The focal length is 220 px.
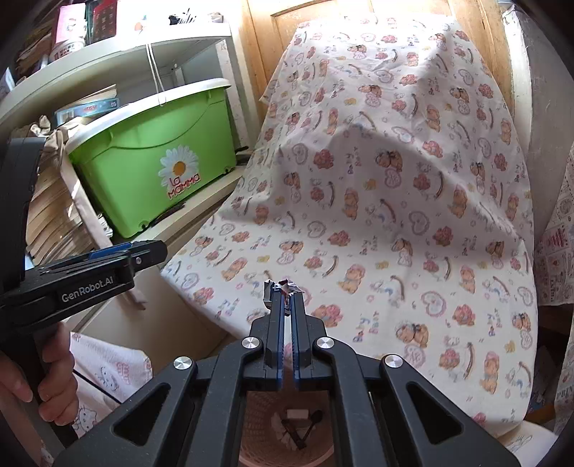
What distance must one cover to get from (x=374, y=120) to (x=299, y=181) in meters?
0.155

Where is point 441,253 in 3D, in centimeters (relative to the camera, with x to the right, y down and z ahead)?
(21.8, 1.6, 25.5)

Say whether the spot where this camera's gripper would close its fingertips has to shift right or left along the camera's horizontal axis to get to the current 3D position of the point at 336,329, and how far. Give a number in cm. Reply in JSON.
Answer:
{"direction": "right", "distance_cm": 5.1}

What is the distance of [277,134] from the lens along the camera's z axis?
1.378 ft

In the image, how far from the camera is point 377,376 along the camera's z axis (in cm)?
6.3

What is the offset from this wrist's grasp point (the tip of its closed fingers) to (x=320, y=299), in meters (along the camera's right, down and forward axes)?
(0.039, 0.030, 0.119)

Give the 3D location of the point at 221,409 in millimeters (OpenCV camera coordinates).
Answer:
(-18, 45, 45)

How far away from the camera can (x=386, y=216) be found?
28.6 centimetres

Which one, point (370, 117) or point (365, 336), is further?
point (370, 117)

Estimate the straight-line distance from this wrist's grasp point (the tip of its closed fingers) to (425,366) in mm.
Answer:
156

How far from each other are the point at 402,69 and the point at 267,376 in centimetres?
42.5

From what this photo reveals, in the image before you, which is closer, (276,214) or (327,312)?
(327,312)

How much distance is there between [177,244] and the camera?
45.7cm

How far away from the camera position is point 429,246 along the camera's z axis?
0.268 m

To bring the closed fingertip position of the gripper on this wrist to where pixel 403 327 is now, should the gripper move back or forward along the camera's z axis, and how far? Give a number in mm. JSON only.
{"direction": "forward", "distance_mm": 66}

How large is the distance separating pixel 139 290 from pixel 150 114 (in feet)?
1.198

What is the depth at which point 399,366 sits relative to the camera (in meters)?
0.061

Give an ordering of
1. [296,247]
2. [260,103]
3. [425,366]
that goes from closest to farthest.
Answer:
[425,366] → [296,247] → [260,103]

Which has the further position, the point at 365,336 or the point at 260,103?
the point at 260,103

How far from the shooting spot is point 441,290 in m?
0.214

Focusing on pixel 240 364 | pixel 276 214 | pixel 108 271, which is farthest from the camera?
pixel 276 214

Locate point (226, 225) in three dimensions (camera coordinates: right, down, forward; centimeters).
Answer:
(-11.5, -3.2, 41.3)

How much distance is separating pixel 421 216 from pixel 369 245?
0.289ft

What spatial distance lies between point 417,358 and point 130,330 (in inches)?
20.94

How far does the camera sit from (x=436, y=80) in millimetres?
214

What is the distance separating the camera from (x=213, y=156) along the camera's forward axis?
1.742 feet

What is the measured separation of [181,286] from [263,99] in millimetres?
490
